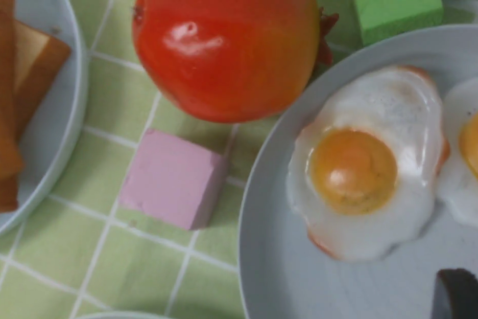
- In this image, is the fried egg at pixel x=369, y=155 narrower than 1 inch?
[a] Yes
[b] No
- [b] No
